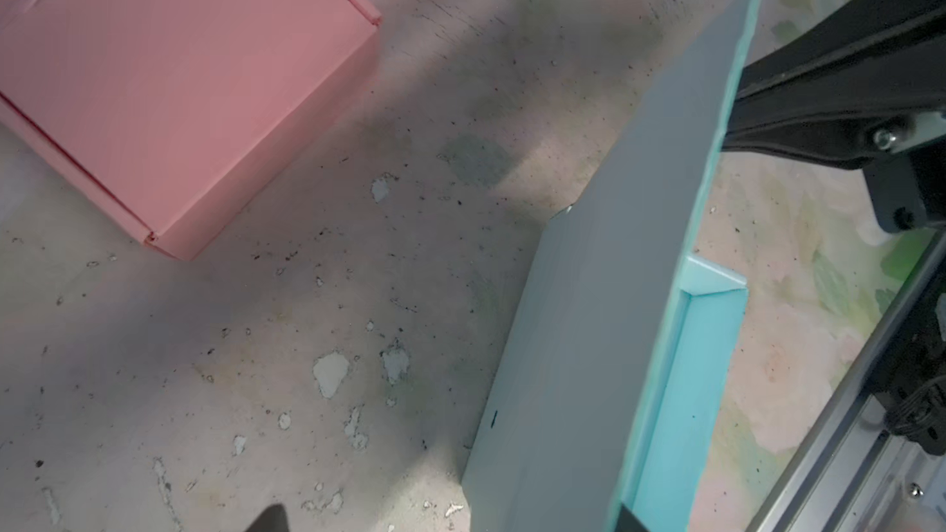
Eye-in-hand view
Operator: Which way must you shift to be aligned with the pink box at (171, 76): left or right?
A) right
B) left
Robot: B)
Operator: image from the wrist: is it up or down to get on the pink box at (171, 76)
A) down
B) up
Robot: B)
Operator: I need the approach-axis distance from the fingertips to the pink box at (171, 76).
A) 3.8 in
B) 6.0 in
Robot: B)
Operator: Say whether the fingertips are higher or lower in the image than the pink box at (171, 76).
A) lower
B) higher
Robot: A)
